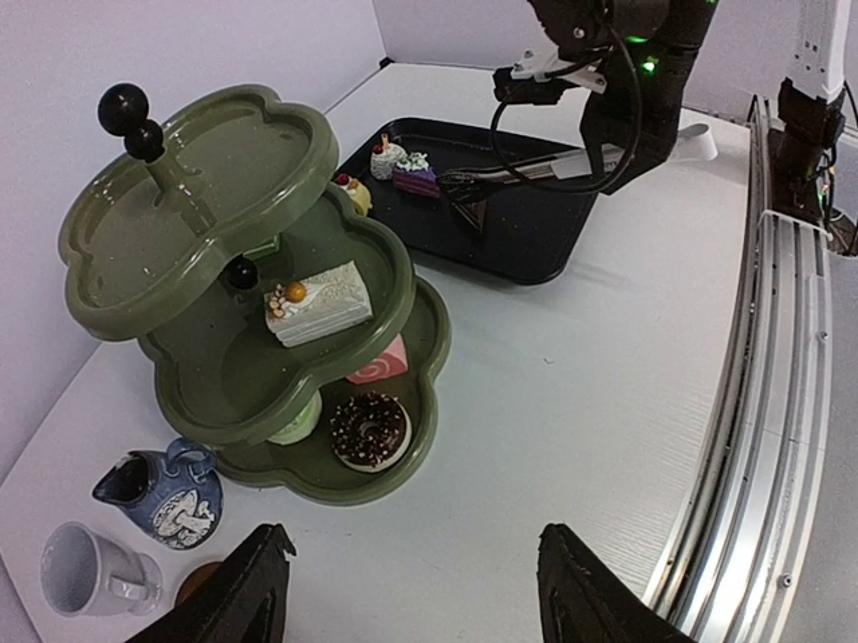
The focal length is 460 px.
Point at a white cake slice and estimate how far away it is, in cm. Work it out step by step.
Pixel: (319, 303)
Edges: (267, 322), (366, 289)
Span in the image = sqrt((366 - 267)**2 + (322 - 289)**2) = 104 px
Physical span ~ 6.7 cm
Distance from the camera = focal length * physical span / span in the image = 460 * 6.7 / 104 = 29.6 cm
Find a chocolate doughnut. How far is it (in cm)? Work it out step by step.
Pixel: (369, 429)
Edges: (329, 436), (412, 430)
Span in the image = sqrt((412 - 329)**2 + (436 - 430)**2) = 83 px
Physical span ~ 7.0 cm
Distance from the camera = focal length * physical span / span in the image = 460 * 7.0 / 83 = 38.8 cm
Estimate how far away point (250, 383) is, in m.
0.295
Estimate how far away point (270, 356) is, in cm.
30.5
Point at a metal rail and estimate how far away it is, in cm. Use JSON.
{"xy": [764, 403], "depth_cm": 31.7}
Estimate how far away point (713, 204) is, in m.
0.473
